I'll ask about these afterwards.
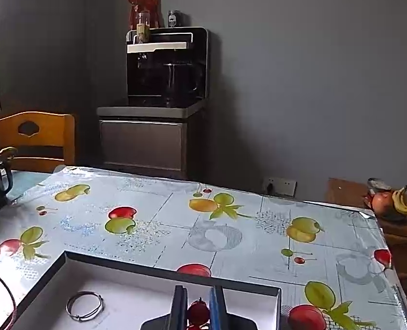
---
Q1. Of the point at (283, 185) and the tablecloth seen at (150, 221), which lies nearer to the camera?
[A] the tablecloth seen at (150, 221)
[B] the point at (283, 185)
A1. A

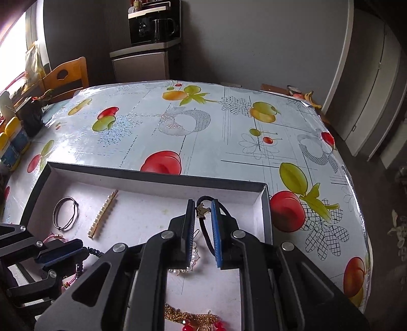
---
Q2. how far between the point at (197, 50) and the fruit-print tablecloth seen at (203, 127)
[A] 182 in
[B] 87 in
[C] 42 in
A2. C

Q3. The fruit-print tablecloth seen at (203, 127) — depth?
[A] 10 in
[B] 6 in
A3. A

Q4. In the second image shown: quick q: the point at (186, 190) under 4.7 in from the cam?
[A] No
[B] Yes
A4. A

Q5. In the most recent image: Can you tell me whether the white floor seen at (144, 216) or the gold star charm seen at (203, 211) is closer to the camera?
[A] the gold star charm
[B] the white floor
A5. A

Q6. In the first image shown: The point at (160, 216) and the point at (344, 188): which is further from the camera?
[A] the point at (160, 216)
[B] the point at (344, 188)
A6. B

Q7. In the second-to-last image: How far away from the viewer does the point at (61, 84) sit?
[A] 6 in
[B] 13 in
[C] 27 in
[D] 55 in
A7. D

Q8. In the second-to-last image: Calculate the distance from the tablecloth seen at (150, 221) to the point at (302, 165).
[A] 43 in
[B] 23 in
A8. A

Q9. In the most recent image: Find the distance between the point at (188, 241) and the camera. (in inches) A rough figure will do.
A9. 3 in.

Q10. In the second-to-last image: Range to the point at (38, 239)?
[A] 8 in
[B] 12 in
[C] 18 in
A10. C

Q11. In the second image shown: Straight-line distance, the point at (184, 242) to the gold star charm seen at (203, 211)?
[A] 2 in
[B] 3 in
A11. A

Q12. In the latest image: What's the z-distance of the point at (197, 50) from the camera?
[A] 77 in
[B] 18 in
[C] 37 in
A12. C

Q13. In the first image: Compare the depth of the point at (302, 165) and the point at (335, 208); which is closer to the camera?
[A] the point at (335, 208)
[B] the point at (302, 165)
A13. A

